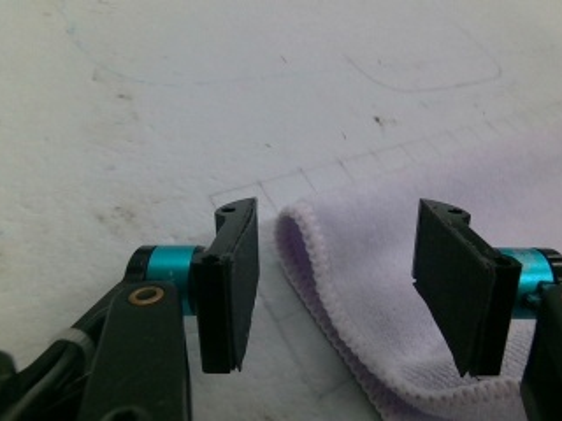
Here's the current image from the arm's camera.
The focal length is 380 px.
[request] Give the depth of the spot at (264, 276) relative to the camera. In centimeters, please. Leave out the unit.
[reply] 12
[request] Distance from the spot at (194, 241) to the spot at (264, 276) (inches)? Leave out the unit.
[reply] 1
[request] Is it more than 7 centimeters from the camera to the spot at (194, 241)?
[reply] yes
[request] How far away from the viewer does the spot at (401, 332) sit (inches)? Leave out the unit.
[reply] 4
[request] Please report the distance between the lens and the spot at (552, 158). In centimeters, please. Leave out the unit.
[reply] 21
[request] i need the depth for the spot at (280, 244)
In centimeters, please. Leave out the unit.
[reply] 11
